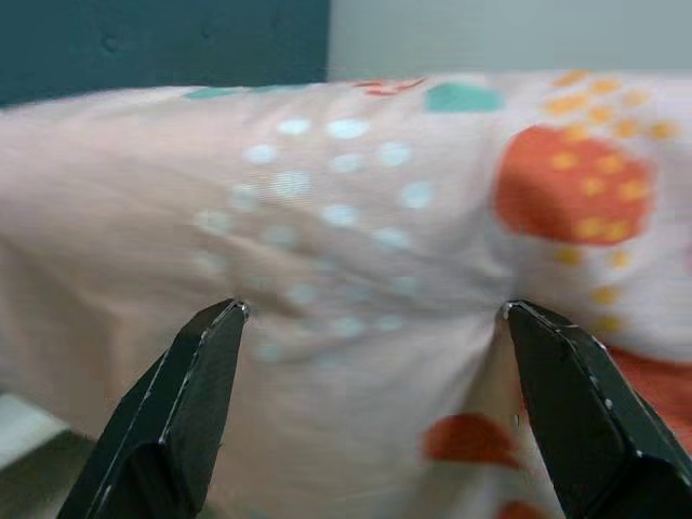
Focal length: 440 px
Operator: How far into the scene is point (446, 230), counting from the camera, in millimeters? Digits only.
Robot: 101
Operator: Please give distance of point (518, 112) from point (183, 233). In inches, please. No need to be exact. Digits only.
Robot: 3
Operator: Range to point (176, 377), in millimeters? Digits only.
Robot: 77
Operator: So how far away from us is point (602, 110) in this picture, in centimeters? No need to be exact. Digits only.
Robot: 10
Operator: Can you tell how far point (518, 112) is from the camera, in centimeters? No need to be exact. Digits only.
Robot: 10
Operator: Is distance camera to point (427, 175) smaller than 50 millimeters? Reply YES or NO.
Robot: NO
